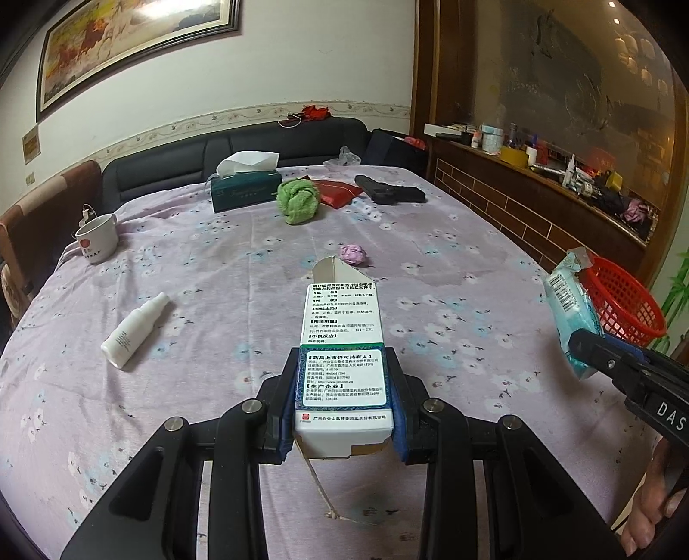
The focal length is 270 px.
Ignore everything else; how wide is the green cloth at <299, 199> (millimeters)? 71 mm.
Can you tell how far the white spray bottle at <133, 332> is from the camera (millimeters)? 187 mm.
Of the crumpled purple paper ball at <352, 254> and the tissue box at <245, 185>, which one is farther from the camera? The tissue box.
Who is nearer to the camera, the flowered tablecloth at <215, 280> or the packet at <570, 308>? The packet.
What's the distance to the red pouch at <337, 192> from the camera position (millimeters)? 485 mm.
